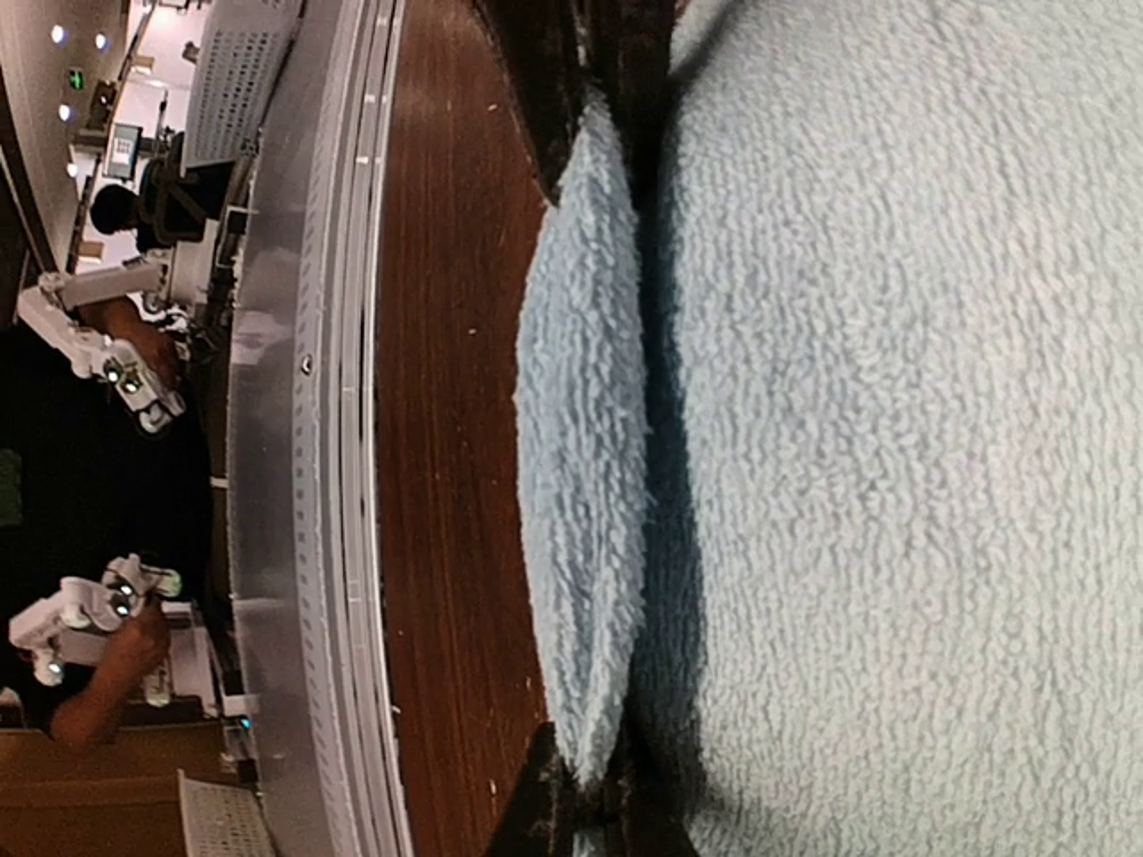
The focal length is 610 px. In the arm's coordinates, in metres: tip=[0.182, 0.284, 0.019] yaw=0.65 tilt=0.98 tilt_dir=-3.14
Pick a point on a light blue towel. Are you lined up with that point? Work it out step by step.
Light blue towel: pixel (886, 566)
Where the gripper would land, going straight down: (590, 749)
Gap right in the image ≈ 0.051 m
Gap up in the image ≈ 0.035 m
Image right, in the arm's axes = (cos(yaw), sin(yaw)) = (cos(0.65), sin(0.65)) = (0.796, 0.605)
Image up, in the arm's axes = (-sin(yaw), cos(yaw)) = (-0.605, 0.796)
Move = gap right × image right + gap up × image up = 0.051 × (0.796, 0.605) + 0.035 × (-0.605, 0.796) = (0.019, 0.059) m
Target = tip + move = (0.182, 0.284) + (0.019, 0.059) = (0.201, 0.343) m
Length of the move = √(0.019² + 0.059²) = 0.062 m
Lined up (within 0.02 m)? 0.062 ≥ 0.02, so no
